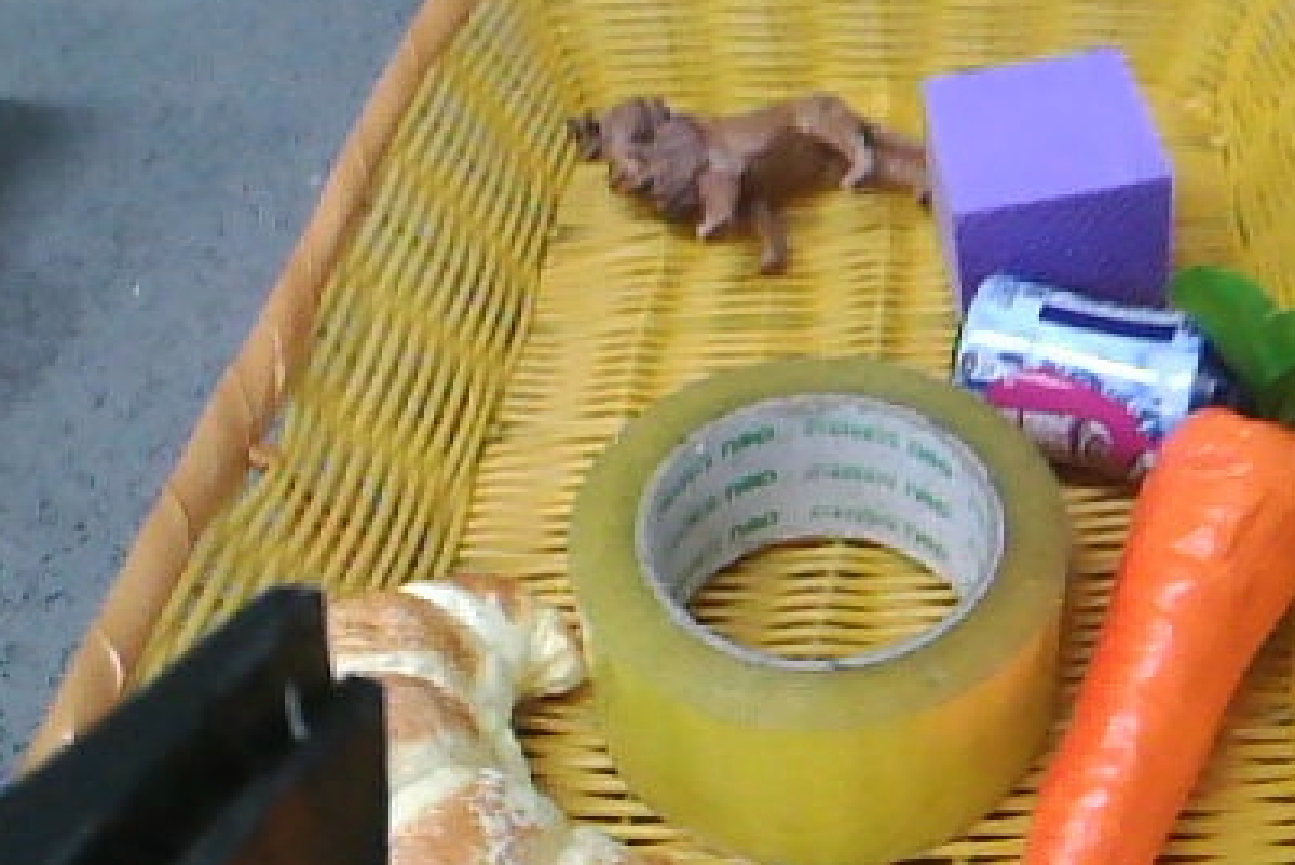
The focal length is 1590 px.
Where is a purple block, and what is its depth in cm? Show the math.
Position in the image: (1047, 150)
Endpoints: (934, 190), (1169, 173)
Apparent span = √((1169 − 934)² + (190 − 173)²) = 236 px
Actual span ≈ 6.2 cm
Distance from the camera = focal length × actual span / apparent span = 1590 × 6.2 / 236 = 41.8 cm
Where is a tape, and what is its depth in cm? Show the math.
Position in the image: (788, 759)
Endpoints: (581, 615), (1060, 615)
Apparent span = 1060 − 581 = 479 px
Actual span ≈ 10.0 cm
Distance from the camera = focal length × actual span / apparent span = 1590 × 10.0 / 479 = 33.2 cm
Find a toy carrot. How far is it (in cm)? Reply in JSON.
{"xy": [1241, 500], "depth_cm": 34.3}
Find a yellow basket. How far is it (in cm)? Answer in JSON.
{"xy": [477, 312], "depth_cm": 46.8}
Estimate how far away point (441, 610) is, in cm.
35.2
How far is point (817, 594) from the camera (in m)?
0.402
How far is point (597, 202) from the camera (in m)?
0.520
